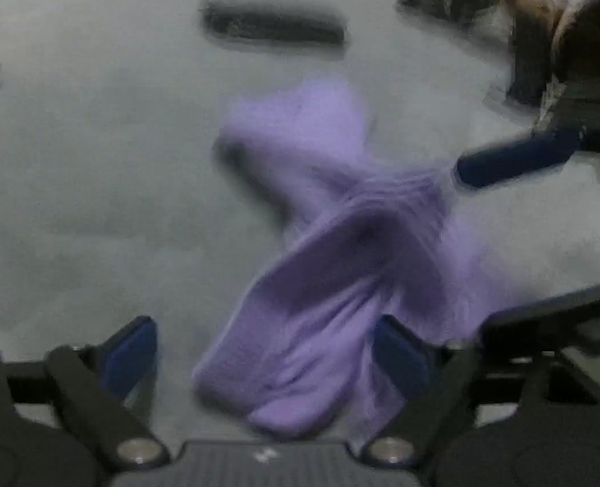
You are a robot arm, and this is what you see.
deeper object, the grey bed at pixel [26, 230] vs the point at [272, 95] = point at [272, 95]
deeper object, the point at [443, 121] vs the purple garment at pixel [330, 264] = point at [443, 121]
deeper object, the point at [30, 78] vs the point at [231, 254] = point at [30, 78]
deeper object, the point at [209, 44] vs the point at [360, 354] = point at [209, 44]
